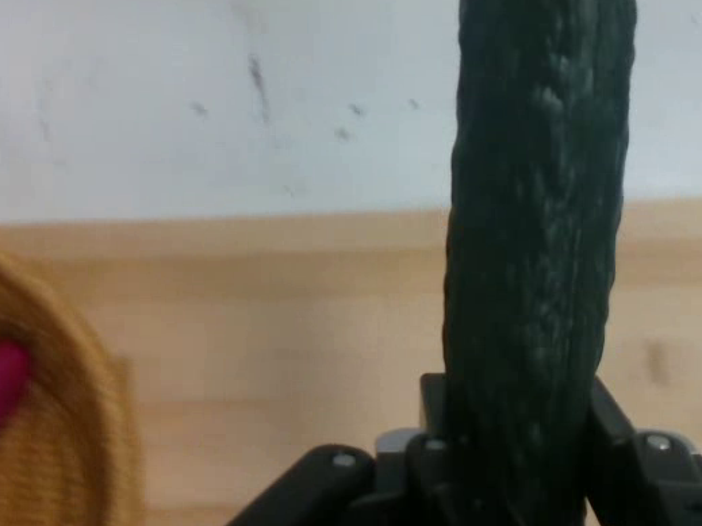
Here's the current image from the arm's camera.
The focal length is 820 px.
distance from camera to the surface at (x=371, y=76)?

42.5 centimeters

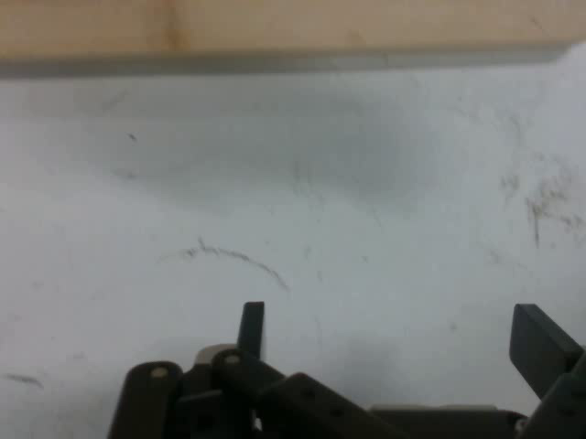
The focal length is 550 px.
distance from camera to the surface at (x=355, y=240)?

26.2 centimeters

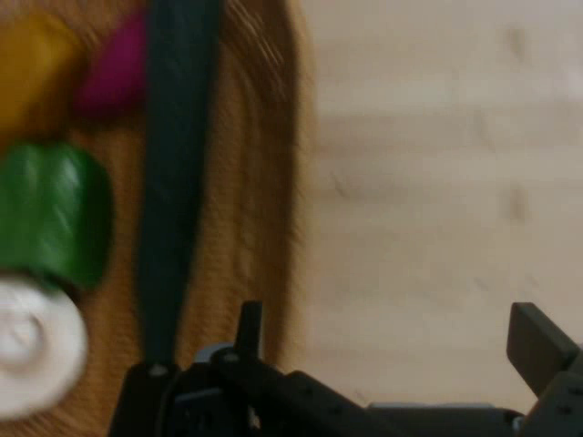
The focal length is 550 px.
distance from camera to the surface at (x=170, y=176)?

30.6 centimeters

